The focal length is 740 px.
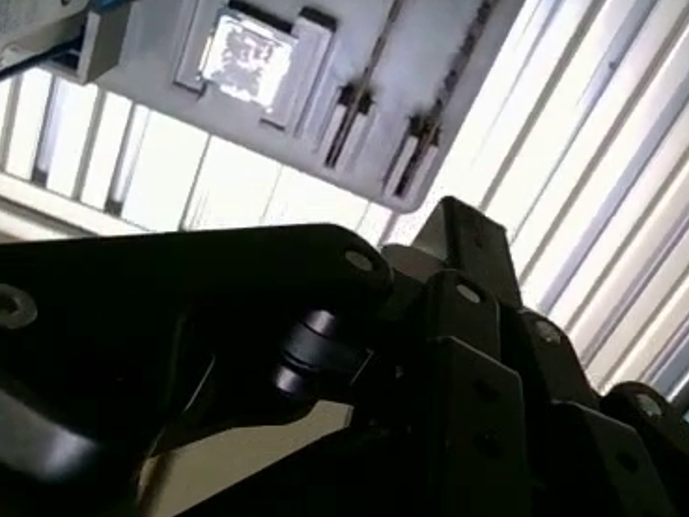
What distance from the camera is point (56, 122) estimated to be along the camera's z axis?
15.13 inches

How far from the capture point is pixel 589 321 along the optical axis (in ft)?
1.33

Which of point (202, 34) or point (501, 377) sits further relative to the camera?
point (202, 34)

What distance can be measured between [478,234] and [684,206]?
26.7 centimetres

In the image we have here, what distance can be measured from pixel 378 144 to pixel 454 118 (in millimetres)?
39

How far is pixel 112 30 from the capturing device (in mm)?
338

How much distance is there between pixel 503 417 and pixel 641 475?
0.060 ft

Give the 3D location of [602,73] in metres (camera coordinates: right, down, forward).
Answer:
(0.122, -0.088, 0.341)

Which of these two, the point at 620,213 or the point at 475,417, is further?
the point at 620,213

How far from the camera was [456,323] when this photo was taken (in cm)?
10.7

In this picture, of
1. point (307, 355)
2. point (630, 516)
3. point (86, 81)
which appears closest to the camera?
point (630, 516)

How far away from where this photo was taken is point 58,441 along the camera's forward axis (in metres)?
0.07

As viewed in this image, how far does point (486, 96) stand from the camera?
1.156ft

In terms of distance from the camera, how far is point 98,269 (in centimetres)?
9.2

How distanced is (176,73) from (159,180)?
2.53 inches

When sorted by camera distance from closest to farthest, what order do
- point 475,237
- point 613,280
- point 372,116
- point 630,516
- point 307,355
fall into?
point 630,516
point 307,355
point 475,237
point 372,116
point 613,280

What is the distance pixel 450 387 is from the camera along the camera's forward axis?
0.293 feet

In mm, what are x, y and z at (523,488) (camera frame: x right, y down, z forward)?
(19, 25, 78)

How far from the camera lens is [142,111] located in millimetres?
377

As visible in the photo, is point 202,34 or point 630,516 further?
point 202,34

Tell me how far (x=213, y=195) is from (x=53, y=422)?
1.082 feet

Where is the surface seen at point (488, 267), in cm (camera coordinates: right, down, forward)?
(2.7, 0.2, 13.6)

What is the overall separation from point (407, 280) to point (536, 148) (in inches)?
10.27
